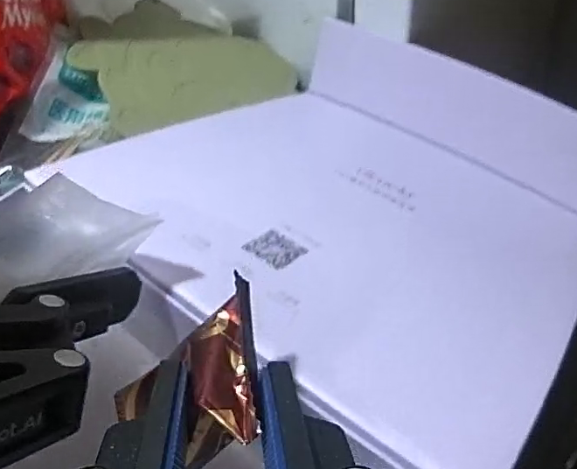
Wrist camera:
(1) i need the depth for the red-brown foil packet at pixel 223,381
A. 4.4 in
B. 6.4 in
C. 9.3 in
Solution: A
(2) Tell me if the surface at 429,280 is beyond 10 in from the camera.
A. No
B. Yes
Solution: A
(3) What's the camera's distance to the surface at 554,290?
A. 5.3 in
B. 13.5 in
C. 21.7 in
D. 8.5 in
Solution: D
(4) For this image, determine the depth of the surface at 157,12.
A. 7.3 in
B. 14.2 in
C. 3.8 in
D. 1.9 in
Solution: B
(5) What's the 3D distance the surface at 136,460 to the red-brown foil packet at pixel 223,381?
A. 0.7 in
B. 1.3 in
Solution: B
